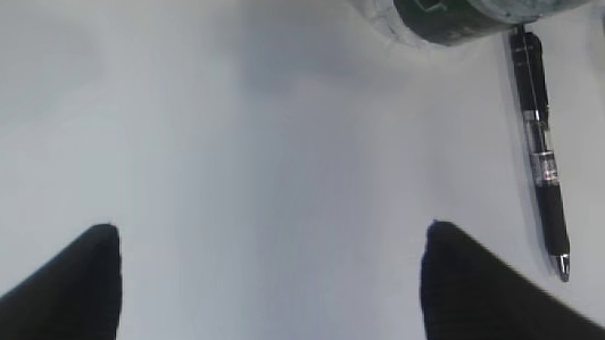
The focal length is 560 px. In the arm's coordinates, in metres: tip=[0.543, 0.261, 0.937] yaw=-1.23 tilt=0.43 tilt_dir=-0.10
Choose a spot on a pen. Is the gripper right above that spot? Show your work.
Pen: at (525, 46)
Going straight down, the gripper lands at: (205, 185)
Offset right in the image ≈ 0.172 m
Offset up in the image ≈ 0.075 m
Image right, in the arm's axes = (cos(yaw), sin(yaw)) = (cos(-1.23), sin(-1.23)) = (0.334, -0.942)
Image up, in the arm's axes = (-sin(yaw), cos(yaw)) = (0.942, 0.334)
Move = offset right · image right + offset up · image up = 0.172 · (0.334, -0.942) + 0.075 · (0.942, 0.334) = (0.128, -0.137) m
New position = tip + move = (0.543, 0.261) + (0.128, -0.137) = (0.671, 0.124) m
Length of the move = √(0.128² + (-0.137)²) = 0.187 m
Lined up (within 0.02 m)? 0.187 ≥ 0.02, so no
